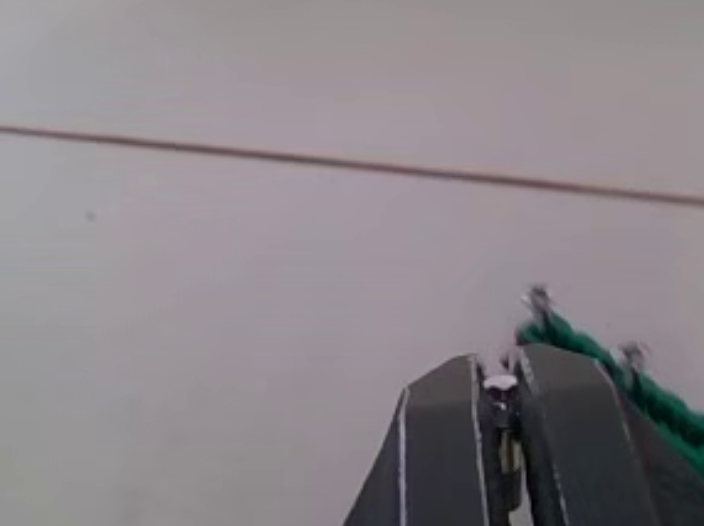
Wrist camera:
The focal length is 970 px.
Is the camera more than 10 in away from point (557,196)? no
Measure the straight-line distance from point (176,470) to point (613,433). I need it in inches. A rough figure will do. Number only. 5
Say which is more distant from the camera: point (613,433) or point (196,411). point (196,411)
